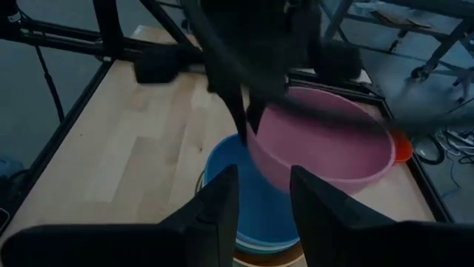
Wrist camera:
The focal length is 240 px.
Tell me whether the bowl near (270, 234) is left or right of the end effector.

right

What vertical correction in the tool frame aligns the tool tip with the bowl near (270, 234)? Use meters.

down 0.130 metres

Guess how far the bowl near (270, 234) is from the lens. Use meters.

0.251 metres

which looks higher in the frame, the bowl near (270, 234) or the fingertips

the fingertips

